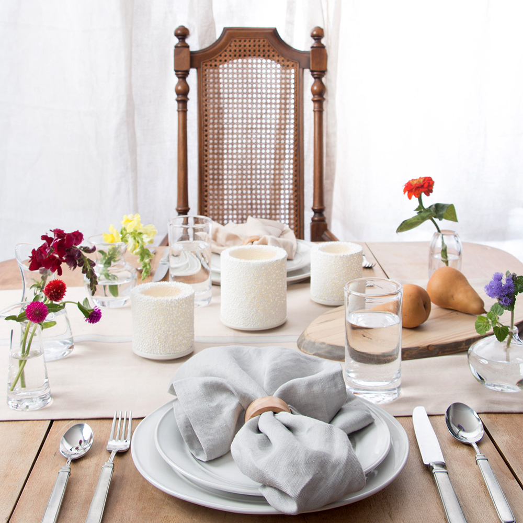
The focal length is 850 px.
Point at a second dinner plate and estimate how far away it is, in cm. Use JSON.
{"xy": [227, 467], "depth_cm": 81.2}
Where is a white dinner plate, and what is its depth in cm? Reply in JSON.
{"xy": [250, 502], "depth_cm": 76.7}
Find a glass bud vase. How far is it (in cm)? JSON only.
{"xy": [34, 288], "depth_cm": 116.6}
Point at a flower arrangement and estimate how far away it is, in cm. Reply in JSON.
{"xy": [41, 315], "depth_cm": 91.5}
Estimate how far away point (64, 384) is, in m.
1.01
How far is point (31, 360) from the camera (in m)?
0.94
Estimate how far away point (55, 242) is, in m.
1.00
